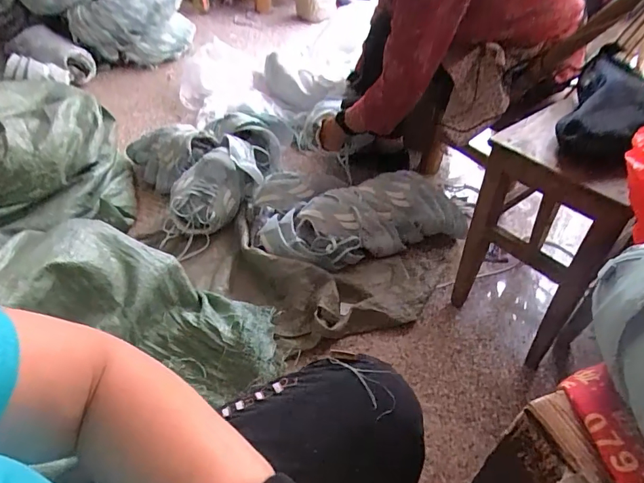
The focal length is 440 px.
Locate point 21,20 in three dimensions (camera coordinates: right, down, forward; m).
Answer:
(-1.257, -0.926, 1.877)

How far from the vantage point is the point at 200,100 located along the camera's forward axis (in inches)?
67.14

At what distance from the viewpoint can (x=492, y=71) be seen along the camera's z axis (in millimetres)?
911

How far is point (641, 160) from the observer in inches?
15.64

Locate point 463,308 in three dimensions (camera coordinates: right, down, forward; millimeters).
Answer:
(322, 152, 990)

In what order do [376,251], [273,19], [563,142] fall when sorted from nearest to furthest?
[563,142]
[376,251]
[273,19]

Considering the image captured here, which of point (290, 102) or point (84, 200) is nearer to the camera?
point (84, 200)

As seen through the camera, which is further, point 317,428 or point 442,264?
point 442,264

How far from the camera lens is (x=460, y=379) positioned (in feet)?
2.840

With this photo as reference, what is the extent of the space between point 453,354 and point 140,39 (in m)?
1.765

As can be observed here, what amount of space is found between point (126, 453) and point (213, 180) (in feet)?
2.974

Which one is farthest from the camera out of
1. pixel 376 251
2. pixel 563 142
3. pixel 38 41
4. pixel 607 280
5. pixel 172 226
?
pixel 38 41

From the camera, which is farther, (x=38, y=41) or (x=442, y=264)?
(x=38, y=41)

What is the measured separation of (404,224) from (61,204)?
33.85 inches

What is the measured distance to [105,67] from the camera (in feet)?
6.053

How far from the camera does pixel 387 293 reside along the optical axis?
3.231 ft

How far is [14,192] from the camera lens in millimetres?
1042

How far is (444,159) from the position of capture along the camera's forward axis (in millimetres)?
1329

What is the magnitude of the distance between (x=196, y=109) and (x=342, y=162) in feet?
2.168

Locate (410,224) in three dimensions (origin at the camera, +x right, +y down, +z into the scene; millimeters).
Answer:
(221, -42, 1099)

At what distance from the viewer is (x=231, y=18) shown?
95.54 inches

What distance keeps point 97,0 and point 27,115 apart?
890mm

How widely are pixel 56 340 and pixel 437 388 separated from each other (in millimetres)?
719
